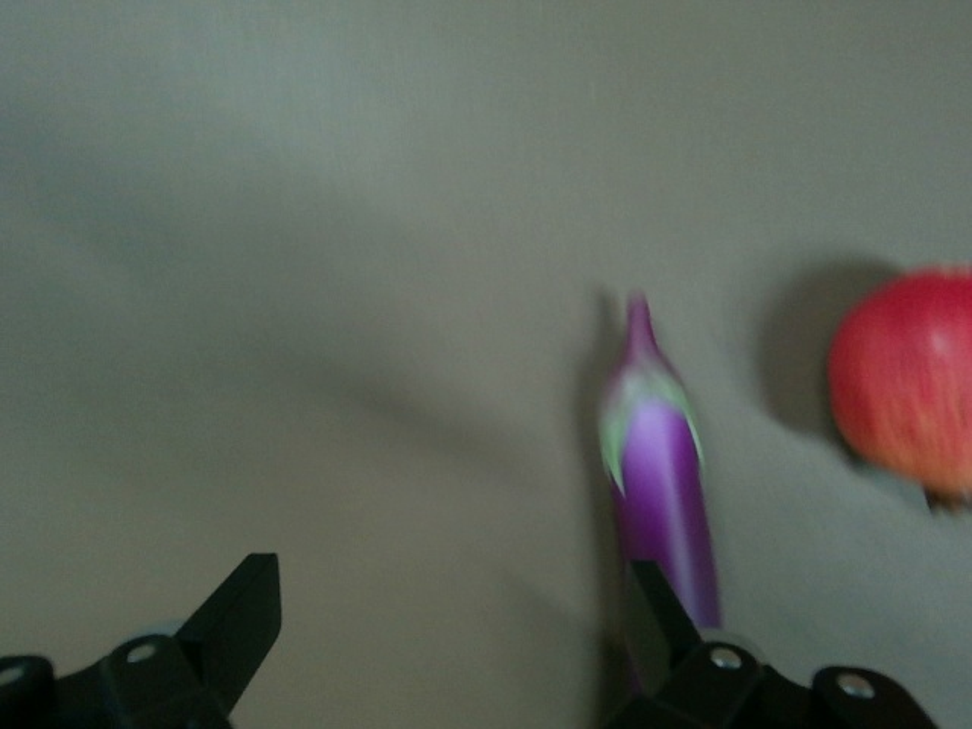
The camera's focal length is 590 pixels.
### If the eggplant at 661,488 should be pushed toward the pomegranate at 910,380, do the fingers go on its right or left side in the camera image?
left

### Should someone behind the camera, looking the same way, grab the eggplant at 661,488 with their right or left hand if they want to reach across their body?
left

